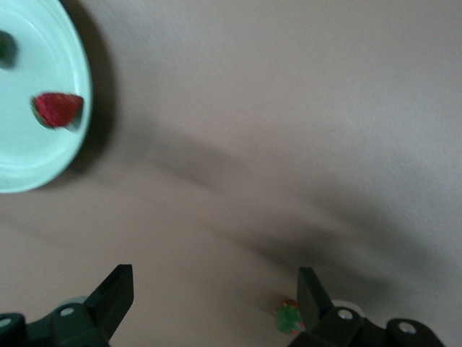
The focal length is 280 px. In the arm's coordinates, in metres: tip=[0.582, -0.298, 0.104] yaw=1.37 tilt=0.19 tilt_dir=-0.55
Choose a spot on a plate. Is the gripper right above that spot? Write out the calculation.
Plate: pixel (50, 58)
Where the gripper would land: (229, 212)
Offset right in the picture ≈ -0.147 m
Offset up in the picture ≈ 0.141 m
Picture right, in the arm's axes = (cos(yaw), sin(yaw)) = (cos(1.37), sin(1.37)) = (0.199, 0.980)
Picture up, in the arm's axes = (-sin(yaw), cos(yaw)) = (-0.980, 0.199)
Move = offset right × picture right + offset up × picture up = -0.147 × (0.199, 0.980) + 0.141 × (-0.980, 0.199) = (-0.167, -0.116) m
Goal = tip + move = (0.582, -0.298) + (-0.167, -0.116) = (0.415, -0.414) m
Length of the move = √((-0.167)² + (-0.116)²) = 0.203 m
Lined up (within 0.02 m)? 0.203 ≥ 0.02, so no
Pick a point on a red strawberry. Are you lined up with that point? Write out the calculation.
Red strawberry: pixel (55, 108)
Where the gripper would land: (229, 212)
Offset right in the picture ≈ -0.136 m
Offset up in the picture ≈ 0.100 m
Picture right, in the arm's axes = (cos(yaw), sin(yaw)) = (cos(1.37), sin(1.37)) = (0.199, 0.980)
Picture up, in the arm's axes = (-sin(yaw), cos(yaw)) = (-0.980, 0.199)
Move = offset right × picture right + offset up × picture up = -0.136 × (0.199, 0.980) + 0.100 × (-0.980, 0.199) = (-0.125, -0.113) m
Goal = tip + move = (0.582, -0.298) + (-0.125, -0.113) = (0.457, -0.411) m
Length of the move = √((-0.125)² + (-0.113)²) = 0.169 m
Lined up (within 0.02 m)? 0.169 ≥ 0.02, so no
